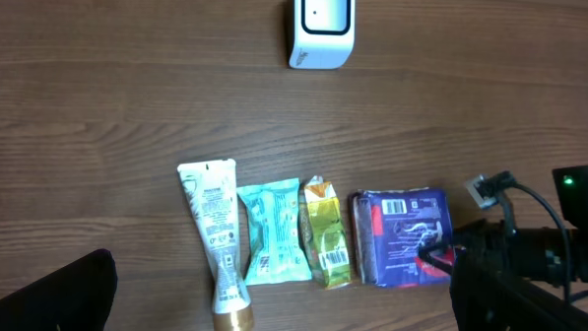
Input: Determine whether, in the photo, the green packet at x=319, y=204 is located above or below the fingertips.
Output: above
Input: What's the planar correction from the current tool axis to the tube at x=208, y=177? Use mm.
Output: 90 mm to the left, 137 mm down
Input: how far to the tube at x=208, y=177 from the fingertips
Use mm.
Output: 331 mm
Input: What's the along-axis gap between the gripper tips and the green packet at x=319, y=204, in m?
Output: 0.28 m
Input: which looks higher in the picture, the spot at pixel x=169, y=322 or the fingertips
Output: the fingertips
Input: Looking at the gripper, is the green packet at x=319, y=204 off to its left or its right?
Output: right
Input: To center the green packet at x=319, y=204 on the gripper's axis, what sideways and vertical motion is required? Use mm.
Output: 54 mm to the right, 171 mm down
